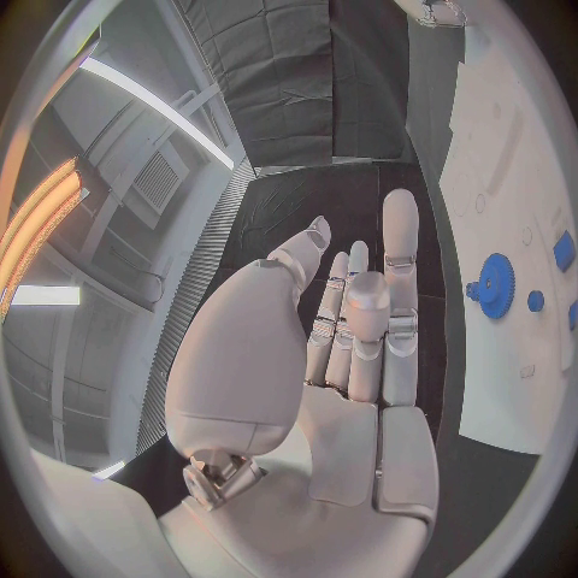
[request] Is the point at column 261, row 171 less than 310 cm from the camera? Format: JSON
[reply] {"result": true}
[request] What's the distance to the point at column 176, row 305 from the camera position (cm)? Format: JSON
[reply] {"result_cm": 118.3}
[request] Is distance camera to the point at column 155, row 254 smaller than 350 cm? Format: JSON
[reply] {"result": true}
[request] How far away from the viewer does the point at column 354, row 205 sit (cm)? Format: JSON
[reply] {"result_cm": 97.2}
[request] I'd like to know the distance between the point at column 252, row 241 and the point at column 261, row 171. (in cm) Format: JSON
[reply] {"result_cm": 76.1}
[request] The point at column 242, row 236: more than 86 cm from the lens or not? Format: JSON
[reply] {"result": true}
